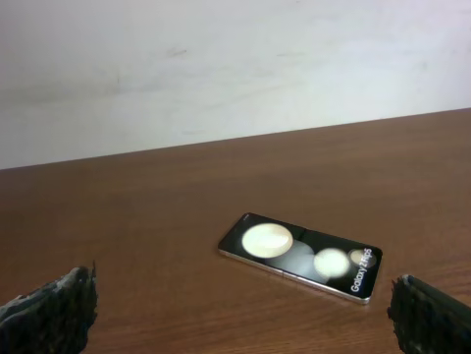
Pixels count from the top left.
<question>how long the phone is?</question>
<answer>166 millimeters.</answer>
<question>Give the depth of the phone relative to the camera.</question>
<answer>322 millimeters.</answer>
